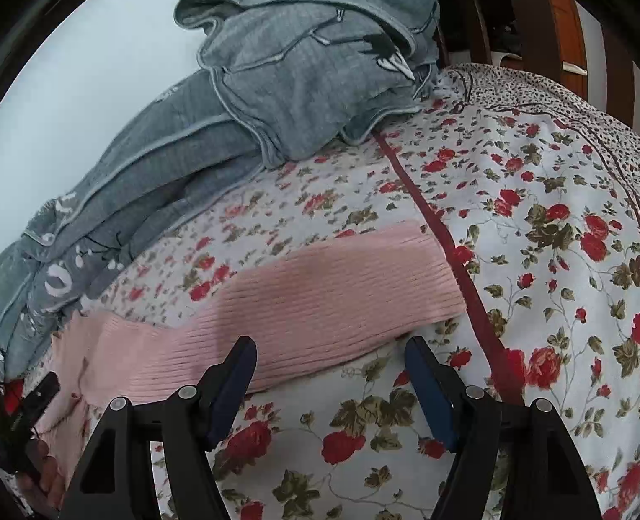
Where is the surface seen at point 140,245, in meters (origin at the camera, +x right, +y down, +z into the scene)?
(-0.267, -0.025, 0.319)

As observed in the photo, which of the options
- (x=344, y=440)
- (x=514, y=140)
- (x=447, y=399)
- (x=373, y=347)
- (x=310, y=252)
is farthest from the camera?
(x=514, y=140)

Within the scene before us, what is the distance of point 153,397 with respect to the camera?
12.2 centimetres

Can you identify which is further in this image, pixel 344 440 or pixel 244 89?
pixel 244 89

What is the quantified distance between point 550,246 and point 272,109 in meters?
0.28

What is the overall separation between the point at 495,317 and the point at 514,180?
0.401ft

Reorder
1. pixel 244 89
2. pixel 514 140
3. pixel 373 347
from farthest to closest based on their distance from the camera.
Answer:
pixel 244 89 → pixel 514 140 → pixel 373 347

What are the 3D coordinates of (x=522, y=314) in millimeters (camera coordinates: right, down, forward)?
(92, 23, 90)

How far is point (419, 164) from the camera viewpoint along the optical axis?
0.22 meters

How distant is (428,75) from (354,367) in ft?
1.41

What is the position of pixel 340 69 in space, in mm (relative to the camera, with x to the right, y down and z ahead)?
(18, -185, 202)

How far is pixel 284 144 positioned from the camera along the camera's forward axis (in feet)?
0.93

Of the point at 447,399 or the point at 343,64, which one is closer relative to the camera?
the point at 447,399

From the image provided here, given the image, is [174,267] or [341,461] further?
[174,267]

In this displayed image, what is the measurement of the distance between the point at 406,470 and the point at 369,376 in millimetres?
44

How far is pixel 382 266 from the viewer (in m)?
0.13

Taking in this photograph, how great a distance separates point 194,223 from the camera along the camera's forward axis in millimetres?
308

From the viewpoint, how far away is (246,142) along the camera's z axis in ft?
0.97

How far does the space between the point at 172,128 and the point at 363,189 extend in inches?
10.06

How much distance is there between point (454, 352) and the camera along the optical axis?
93 millimetres

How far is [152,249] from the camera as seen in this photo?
1.037ft

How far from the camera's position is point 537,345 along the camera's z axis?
0.250 feet

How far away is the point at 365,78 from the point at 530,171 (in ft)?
0.55
